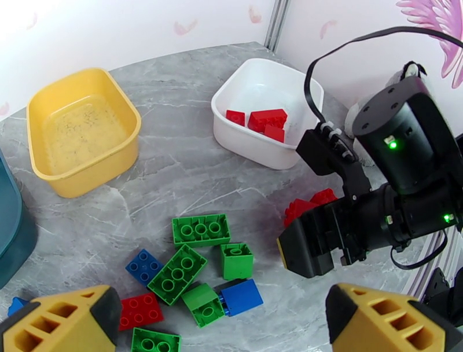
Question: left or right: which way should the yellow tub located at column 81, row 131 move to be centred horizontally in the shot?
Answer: Right

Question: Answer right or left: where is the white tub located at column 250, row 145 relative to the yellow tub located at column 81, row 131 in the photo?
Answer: Right

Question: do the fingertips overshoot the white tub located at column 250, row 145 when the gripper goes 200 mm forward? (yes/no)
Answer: No

